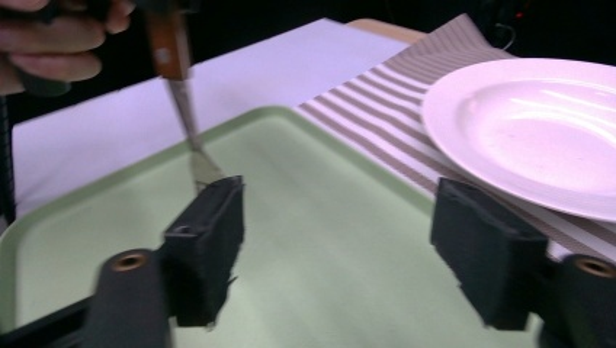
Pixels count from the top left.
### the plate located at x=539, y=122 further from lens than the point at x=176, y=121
no

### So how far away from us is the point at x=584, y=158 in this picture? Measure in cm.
24.4

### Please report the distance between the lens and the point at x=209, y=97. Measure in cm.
40.4

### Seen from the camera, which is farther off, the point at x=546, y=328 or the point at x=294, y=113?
point at x=294, y=113

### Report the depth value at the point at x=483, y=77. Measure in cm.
31.0

